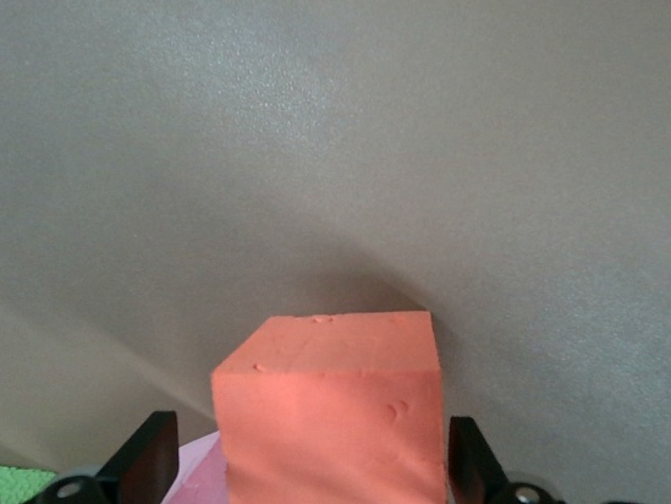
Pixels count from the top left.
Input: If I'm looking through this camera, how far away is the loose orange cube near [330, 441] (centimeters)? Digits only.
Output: 12.7
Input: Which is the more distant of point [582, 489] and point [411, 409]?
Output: point [582, 489]
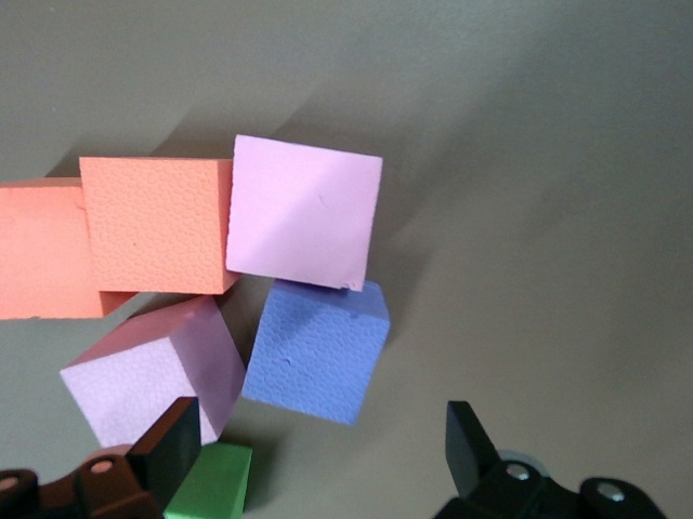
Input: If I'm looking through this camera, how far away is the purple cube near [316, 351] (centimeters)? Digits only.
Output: 20.2
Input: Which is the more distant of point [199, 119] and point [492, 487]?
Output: point [199, 119]
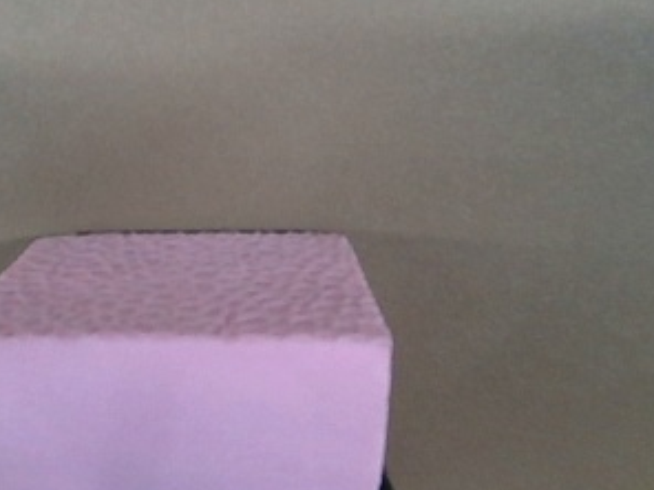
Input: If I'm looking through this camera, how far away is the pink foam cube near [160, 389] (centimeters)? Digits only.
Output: 11.4
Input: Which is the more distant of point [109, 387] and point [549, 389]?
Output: point [549, 389]
